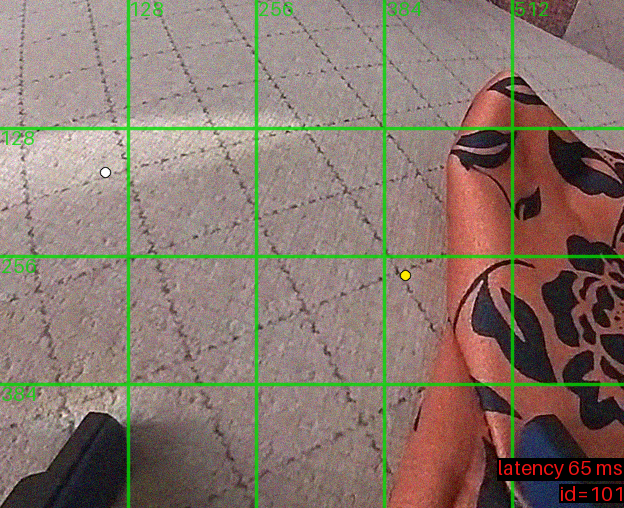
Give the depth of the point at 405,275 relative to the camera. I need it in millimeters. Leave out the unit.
165
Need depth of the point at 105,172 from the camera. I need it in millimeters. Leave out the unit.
166
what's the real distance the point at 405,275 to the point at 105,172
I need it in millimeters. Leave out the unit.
102
